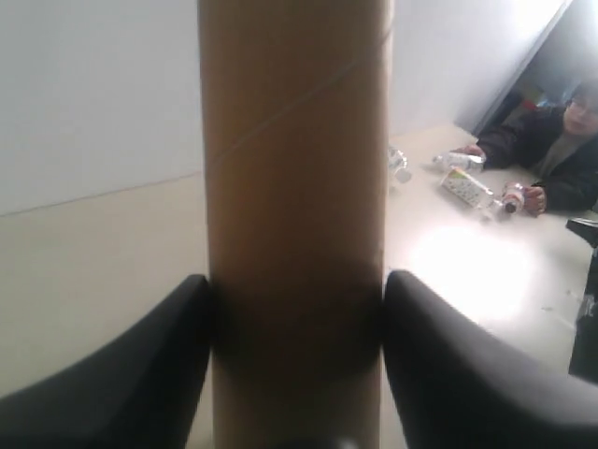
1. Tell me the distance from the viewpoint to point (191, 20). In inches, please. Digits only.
23.8
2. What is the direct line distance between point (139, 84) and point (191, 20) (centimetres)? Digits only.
10.8
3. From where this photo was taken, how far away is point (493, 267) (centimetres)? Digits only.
103.6
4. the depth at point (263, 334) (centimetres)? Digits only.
10.2
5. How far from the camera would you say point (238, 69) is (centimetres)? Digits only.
9.5
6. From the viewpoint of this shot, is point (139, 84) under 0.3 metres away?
no
